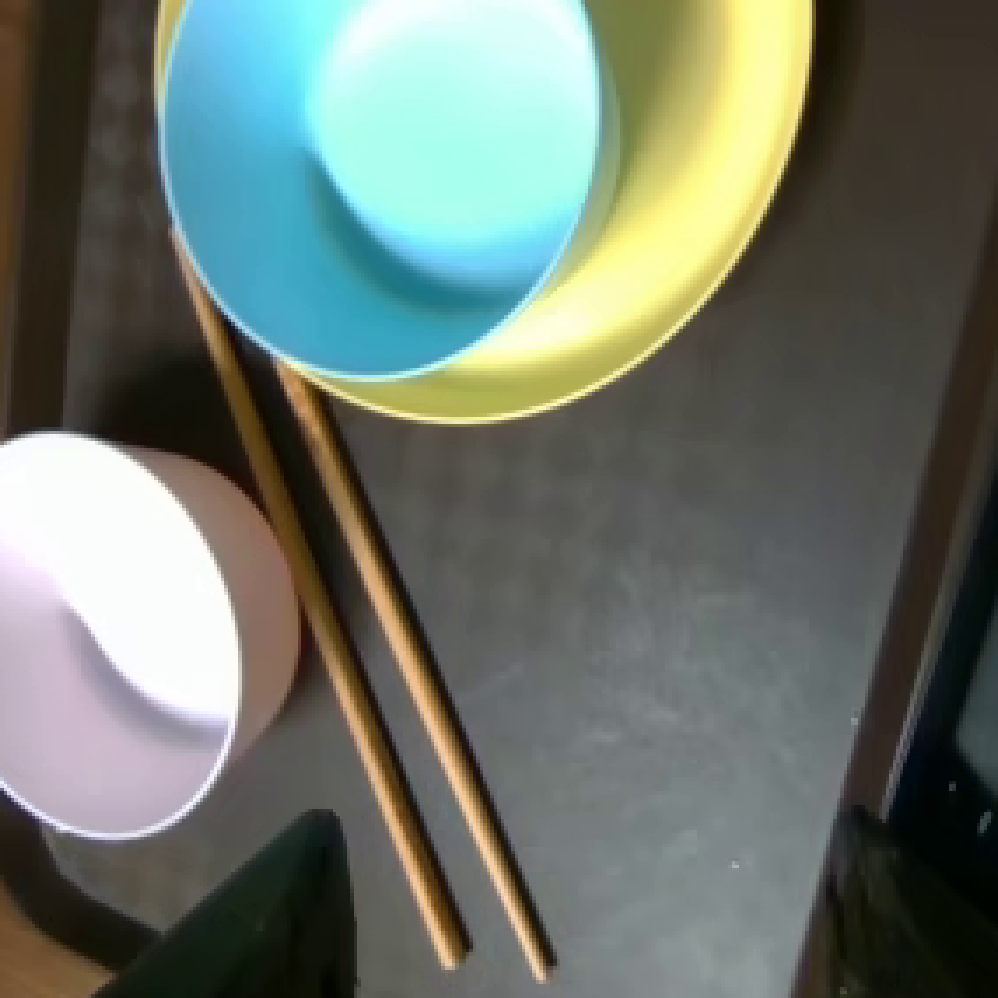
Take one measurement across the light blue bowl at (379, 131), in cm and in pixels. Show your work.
True span ≈ 11.0 cm
Edges: (162, 124), (600, 124)
Apparent span = 600 - 162 = 438 px
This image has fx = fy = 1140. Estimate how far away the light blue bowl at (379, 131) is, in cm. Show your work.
Distance = focal length · true span / apparent span = 1140 · 11.0 / 438 = 28.6 cm
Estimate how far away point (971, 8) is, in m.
0.257
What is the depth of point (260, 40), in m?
0.294
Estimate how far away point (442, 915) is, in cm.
34.0
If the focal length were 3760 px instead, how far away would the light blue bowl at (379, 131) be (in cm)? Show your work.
Distance = focal length · true span / apparent span = 3760 · 11.0 / 438 = 94.4 cm
